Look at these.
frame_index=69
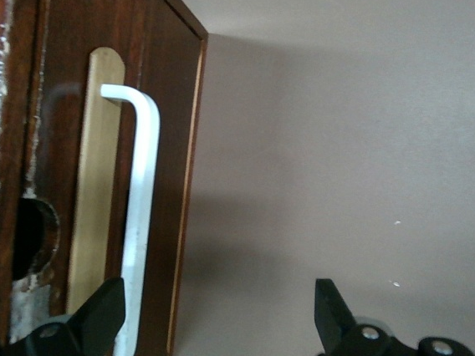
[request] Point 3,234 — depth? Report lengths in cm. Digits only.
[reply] 13.7
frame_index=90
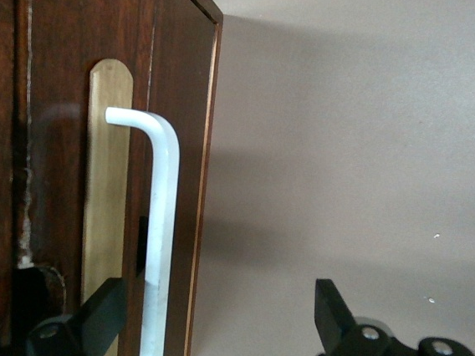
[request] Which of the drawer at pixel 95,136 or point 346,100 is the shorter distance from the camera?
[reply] drawer at pixel 95,136
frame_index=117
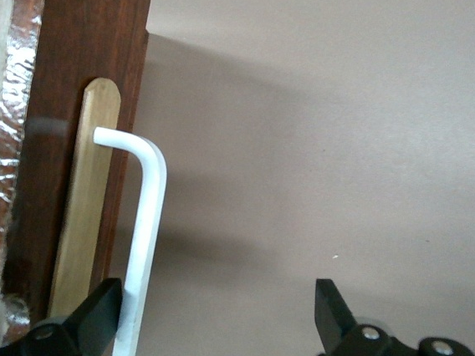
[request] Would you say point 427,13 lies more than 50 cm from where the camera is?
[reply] nope
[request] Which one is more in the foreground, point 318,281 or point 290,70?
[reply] point 318,281
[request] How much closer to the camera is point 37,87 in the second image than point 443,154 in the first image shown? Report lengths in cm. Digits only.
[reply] 16.4
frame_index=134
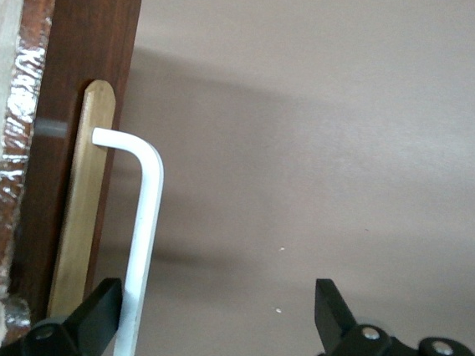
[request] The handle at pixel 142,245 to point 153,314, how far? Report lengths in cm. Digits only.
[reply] 18.2
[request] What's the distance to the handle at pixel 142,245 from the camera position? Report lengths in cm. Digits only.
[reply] 14.0
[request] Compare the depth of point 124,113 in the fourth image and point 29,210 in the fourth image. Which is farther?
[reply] point 124,113 in the fourth image
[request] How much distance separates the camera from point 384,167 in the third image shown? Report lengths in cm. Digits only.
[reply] 27.1
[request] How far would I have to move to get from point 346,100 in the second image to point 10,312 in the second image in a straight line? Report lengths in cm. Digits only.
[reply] 25.0
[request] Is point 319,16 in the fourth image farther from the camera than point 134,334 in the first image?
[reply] yep
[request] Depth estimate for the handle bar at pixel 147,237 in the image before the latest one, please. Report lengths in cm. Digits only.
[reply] 14.0
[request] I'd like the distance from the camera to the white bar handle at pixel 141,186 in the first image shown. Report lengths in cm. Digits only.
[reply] 17.4
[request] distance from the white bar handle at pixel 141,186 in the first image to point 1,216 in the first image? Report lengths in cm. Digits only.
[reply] 6.2
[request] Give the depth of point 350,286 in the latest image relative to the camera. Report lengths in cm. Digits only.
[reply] 28.8
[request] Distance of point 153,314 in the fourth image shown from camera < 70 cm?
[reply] yep
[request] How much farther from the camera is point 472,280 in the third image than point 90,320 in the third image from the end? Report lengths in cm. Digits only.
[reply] 15.1
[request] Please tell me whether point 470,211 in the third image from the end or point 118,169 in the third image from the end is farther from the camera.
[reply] point 470,211 in the third image from the end
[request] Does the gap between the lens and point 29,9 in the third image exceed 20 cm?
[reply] nope
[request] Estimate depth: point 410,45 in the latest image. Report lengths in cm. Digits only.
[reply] 28.4
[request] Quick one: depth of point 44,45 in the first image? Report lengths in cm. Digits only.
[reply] 14.4
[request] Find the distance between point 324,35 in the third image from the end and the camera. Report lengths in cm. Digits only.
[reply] 26.0
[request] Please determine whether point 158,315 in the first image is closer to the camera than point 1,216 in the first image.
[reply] nope
